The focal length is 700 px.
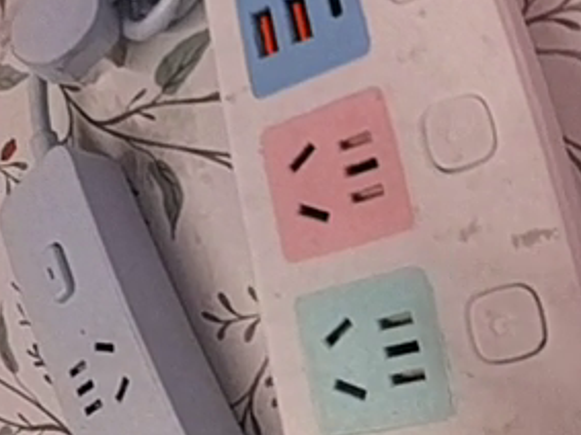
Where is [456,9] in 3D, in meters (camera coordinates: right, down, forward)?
(0.037, -0.046, 0.147)

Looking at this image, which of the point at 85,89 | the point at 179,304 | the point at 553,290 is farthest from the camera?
the point at 85,89

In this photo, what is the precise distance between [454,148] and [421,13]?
0.032m

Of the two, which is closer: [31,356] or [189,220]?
[189,220]

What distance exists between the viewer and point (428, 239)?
148mm

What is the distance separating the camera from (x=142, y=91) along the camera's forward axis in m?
0.235

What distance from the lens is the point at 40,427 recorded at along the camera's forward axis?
0.825 feet

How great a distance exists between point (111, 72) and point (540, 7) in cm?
15.1

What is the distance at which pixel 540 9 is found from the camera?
0.546ft

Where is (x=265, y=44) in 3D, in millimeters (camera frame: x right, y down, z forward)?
(-6, -44, 175)

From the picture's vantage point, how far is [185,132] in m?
0.224

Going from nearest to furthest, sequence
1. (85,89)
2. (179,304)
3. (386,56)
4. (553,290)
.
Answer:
(553,290), (386,56), (179,304), (85,89)

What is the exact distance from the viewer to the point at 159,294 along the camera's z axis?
20.9 centimetres

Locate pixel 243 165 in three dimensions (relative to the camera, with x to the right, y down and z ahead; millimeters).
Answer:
(-12, -13, 174)

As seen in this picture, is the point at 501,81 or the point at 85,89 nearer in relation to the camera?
the point at 501,81

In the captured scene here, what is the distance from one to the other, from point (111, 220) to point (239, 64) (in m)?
0.068

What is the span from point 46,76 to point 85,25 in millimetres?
24

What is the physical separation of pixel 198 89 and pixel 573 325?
0.141 m

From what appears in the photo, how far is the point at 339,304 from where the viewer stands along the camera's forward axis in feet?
0.516

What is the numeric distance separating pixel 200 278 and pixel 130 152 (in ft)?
0.172

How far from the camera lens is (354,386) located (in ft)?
0.505

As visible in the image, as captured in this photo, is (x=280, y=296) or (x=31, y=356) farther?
(x=31, y=356)

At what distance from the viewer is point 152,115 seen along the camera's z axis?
23.2cm
